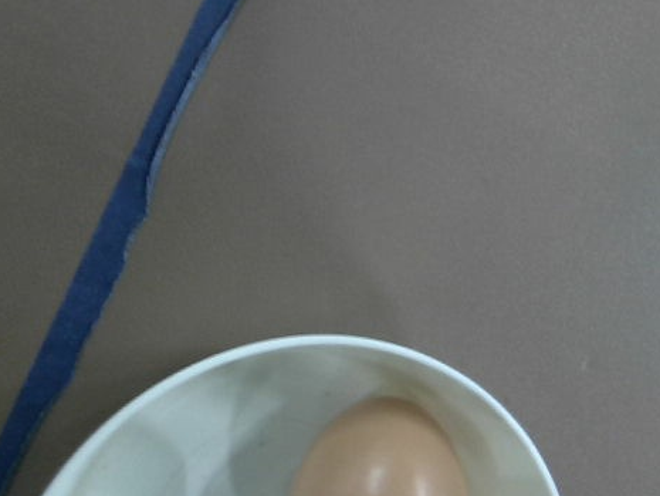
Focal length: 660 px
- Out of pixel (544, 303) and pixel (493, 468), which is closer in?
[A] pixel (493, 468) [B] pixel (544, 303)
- A
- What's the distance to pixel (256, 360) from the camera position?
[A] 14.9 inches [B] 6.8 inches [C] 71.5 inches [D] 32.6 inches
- B
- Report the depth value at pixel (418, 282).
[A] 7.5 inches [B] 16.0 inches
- A
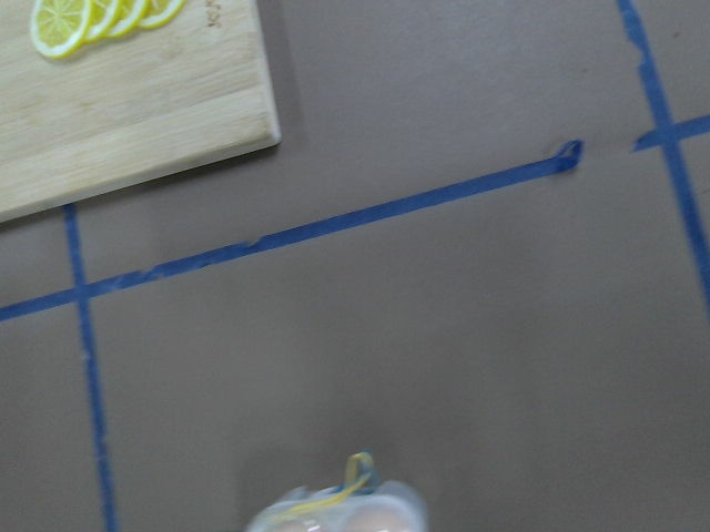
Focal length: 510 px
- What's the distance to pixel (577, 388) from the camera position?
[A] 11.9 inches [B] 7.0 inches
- A
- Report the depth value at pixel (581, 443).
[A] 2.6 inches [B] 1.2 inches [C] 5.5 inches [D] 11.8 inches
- D
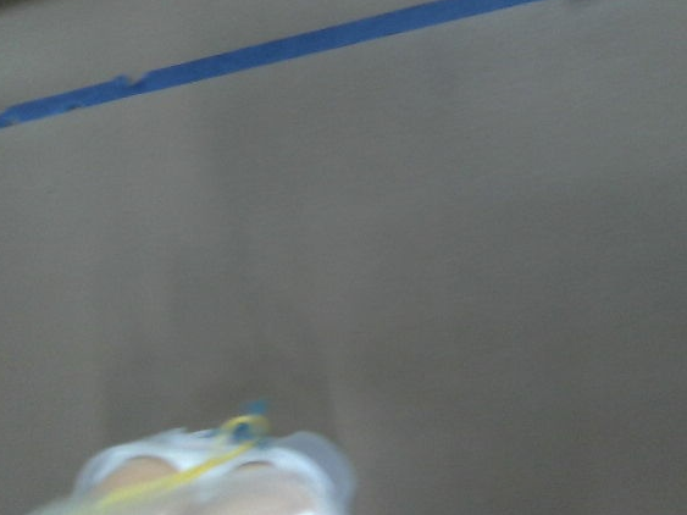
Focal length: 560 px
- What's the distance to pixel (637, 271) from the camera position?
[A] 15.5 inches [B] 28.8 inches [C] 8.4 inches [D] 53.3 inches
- C
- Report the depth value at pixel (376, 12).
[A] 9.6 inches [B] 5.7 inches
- A
